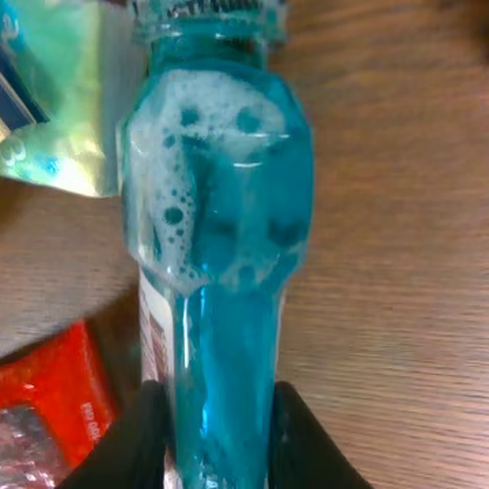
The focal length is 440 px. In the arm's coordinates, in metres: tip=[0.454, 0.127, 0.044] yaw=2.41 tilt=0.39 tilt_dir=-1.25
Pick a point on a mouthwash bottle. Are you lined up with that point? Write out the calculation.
Mouthwash bottle: at (216, 170)
Where the gripper would land: (213, 404)
Offset right in the picture ≈ 0.007 m
Offset up in the picture ≈ 0.051 m
Picture right, in the arm's axes = (cos(yaw), sin(yaw)) = (cos(2.41), sin(2.41)) = (-0.744, 0.668)
Picture up, in the arm's axes = (-sin(yaw), cos(yaw)) = (-0.668, -0.744)
Move = offset right * picture right + offset up * picture up = 0.007 * (-0.744, 0.668) + 0.051 * (-0.668, -0.744) = (-0.039, -0.033) m
Target = tip + move = (0.454, 0.127) + (-0.039, -0.033) = (0.415, 0.094) m
Distance to move = sqrt((-0.039)^2 + (-0.033)^2) = 0.051 m
Lined up (within 0.02 m)? 0.051 >= 0.02, so no
